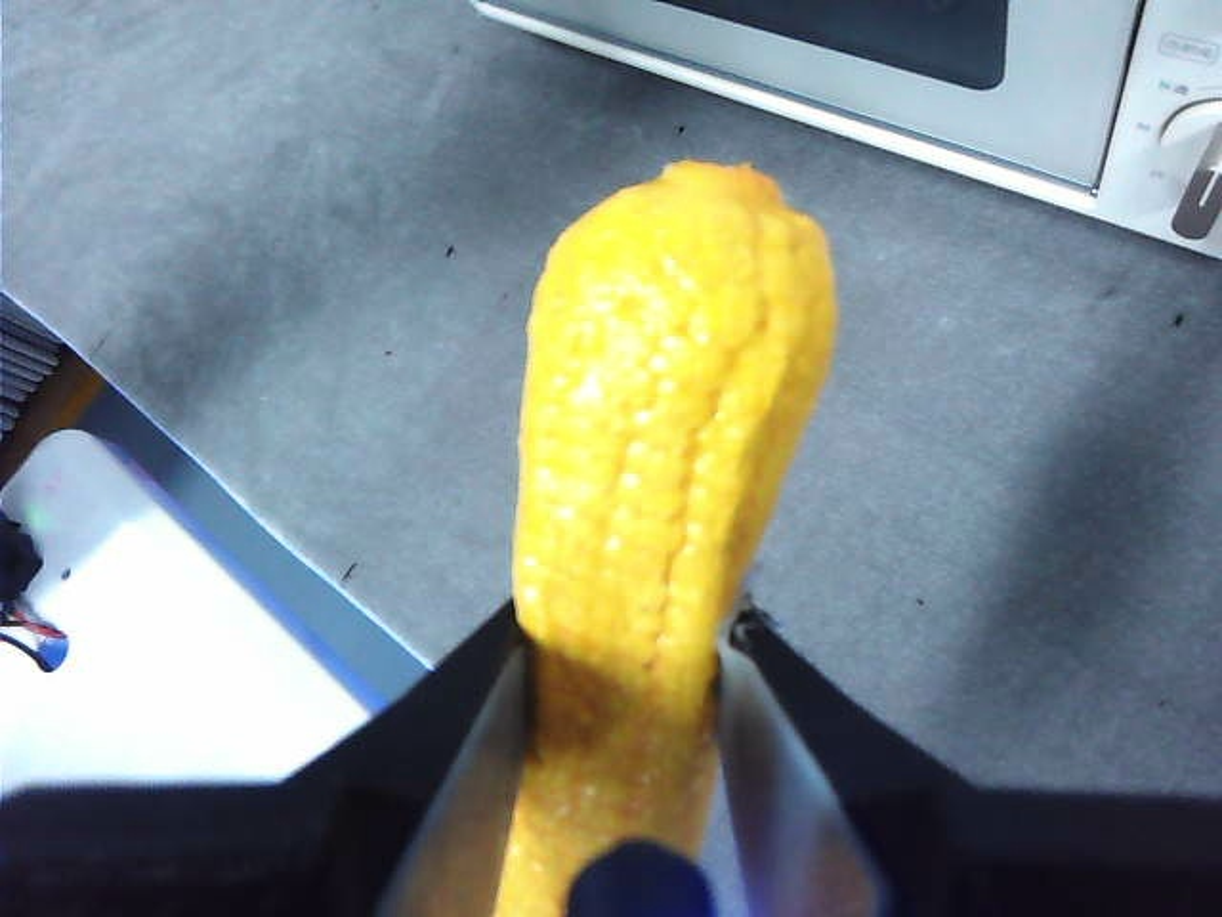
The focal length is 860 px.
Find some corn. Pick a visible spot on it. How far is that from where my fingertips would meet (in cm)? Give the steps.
Where the fingertips would meet: at (625, 622), depth ≈ 13.4 cm
Corn: at (684, 314), depth ≈ 9.5 cm
Forward = object depth - fingertip depth = 9.5 - 13.4 = -3.9 cm
Right of the fingertips ≈ 0.7 cm
Down from the fingertips ≈ -4.2 cm
Distance = √(forward² + right² + down²) = √((-3.9)² + 0.7² + (-4.2)²) = 5.8 cm
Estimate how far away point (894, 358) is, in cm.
32.6
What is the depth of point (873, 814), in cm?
7.4
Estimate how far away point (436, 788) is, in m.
0.081
